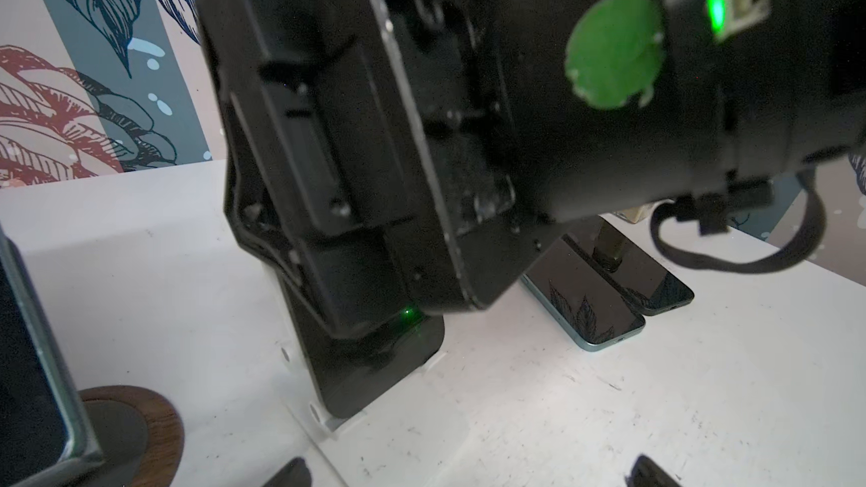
### If the gripper was sweeping leftward in the camera view to line up with the phone near (584, 302) and stopped now, which describes its error, overshot or stopped short?
a. overshot
b. stopped short
a

### Would cropping away the right half of this picture keep the phone near (584, 302) in view?
a. yes
b. no
b

